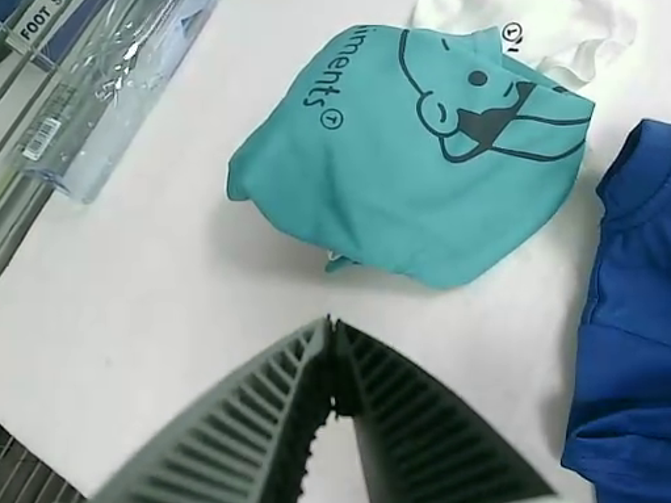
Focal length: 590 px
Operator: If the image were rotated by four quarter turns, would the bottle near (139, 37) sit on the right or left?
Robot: left
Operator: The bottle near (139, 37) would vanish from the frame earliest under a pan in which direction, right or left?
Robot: right
